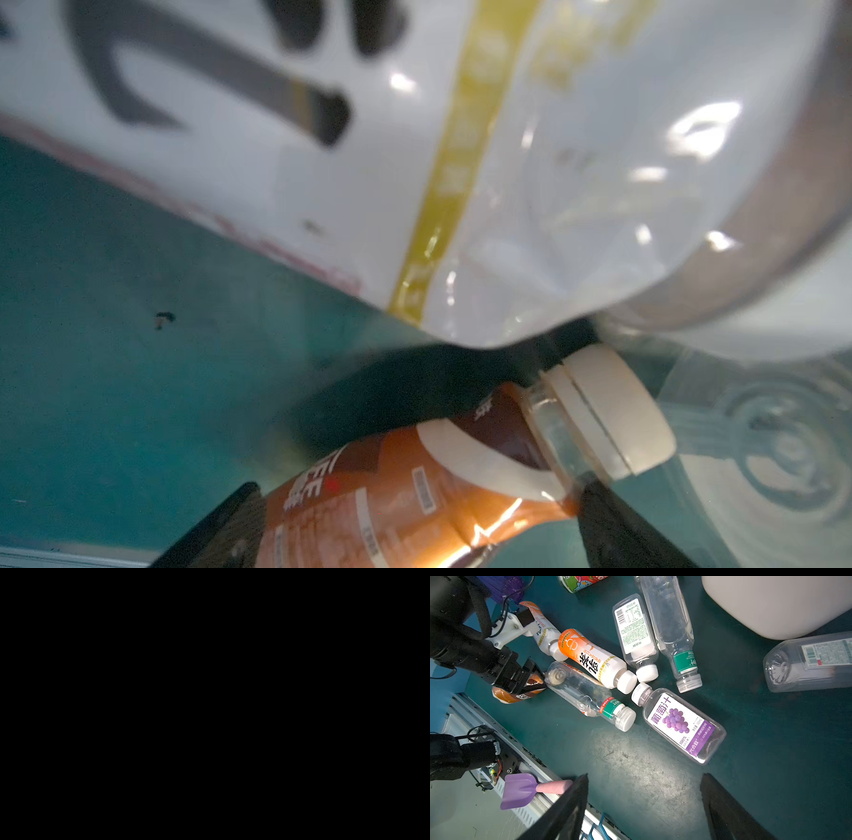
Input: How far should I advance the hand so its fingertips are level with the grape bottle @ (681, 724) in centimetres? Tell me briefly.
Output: 12.7 centimetres from the fingertips.
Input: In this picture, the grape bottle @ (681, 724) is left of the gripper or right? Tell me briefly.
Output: I'd say right.
